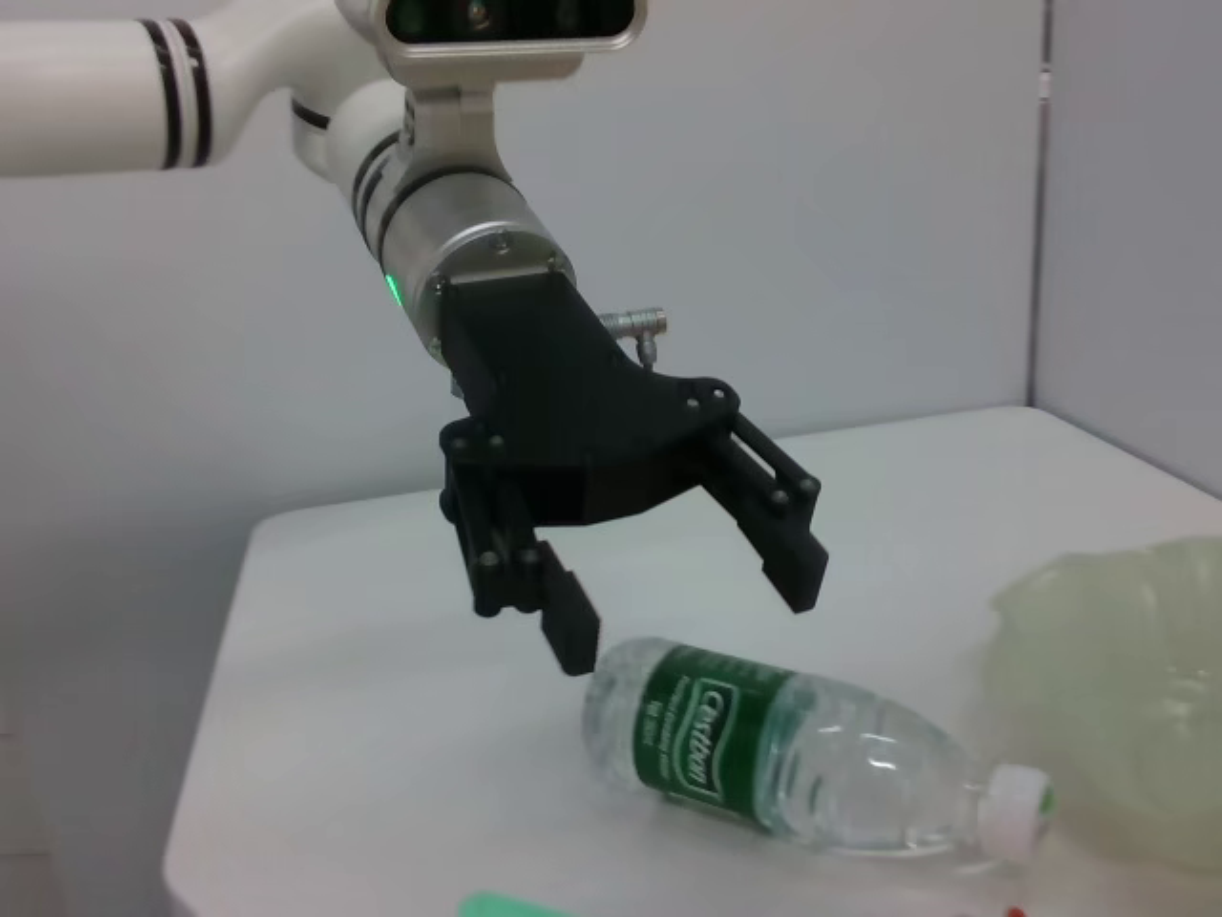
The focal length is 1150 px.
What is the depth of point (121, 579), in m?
0.847
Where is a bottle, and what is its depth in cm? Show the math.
Position in the image: (804, 755)
Opposite edges: (589, 690), (1043, 832)
Span in pixels = √((1043 − 589)² + (832 − 690)²) = 476 px
True span ≈ 17.5 cm
Depth = focal length × true span / span in pixels = 1150 × 17.5 / 476 = 42.3 cm
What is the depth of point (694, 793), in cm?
44.9
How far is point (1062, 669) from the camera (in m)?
0.496
